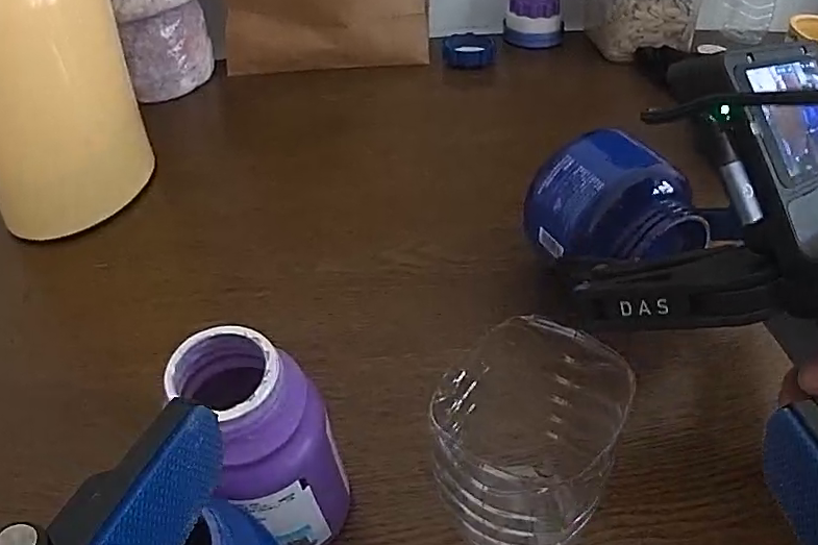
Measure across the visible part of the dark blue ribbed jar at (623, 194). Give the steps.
Real size ≈ 8.6 cm
Edge pixels: (527, 194), (691, 194)
Size in the image = 691 - 527 = 164 px
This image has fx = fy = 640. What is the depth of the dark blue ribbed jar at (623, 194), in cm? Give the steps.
Depth = focal length · real size / size in the image = 640 · 8.6 / 164 = 33.6 cm
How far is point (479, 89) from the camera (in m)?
0.574
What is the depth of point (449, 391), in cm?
31.3
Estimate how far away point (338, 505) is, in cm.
23.8
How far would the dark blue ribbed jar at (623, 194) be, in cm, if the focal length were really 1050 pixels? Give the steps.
Depth = focal length · real size / size in the image = 1050 · 8.6 / 164 = 55.1 cm
